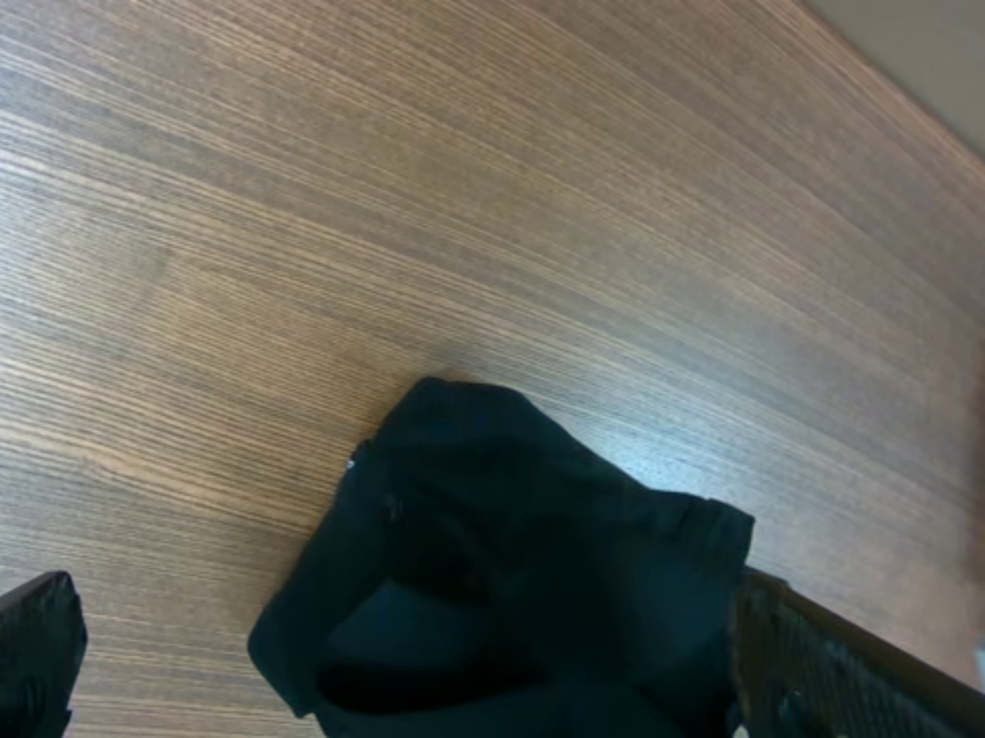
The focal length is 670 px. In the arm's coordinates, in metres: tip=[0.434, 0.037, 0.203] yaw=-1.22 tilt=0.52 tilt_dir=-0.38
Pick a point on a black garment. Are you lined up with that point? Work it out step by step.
Black garment: pixel (497, 605)
Spot straight below the gripper: (232, 411)
Error right in the picture ≈ 0.129 m
Error up in the picture ≈ -0.102 m
Picture right, in the arm's axes = (cos(yaw), sin(yaw)) = (cos(-1.22), sin(-1.22)) = (0.344, -0.939)
Picture up, in the arm's axes = (-sin(yaw), cos(yaw)) = (0.939, 0.344)
Move = error right × picture right + error up × picture up = 0.129 × (0.344, -0.939) + (-0.102) × (0.939, 0.344) = (-0.051, -0.156) m
New position = tip + move = (0.434, 0.037) + (-0.051, -0.156) = (0.383, -0.119) m
Distance to move = √((-0.051)² + (-0.156)²) = 0.164 m
Lined up (within 0.02 m)? 0.164 ≥ 0.02, so no
